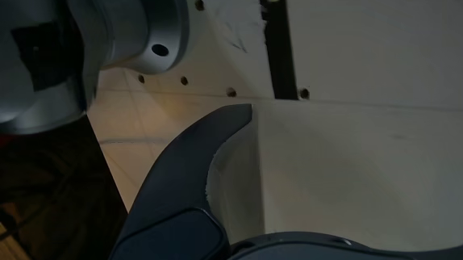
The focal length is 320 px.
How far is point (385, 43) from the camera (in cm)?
18.1
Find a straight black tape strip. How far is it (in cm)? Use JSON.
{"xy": [275, 16], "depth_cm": 20.9}
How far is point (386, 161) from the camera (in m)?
0.21
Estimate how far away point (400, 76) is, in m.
0.18
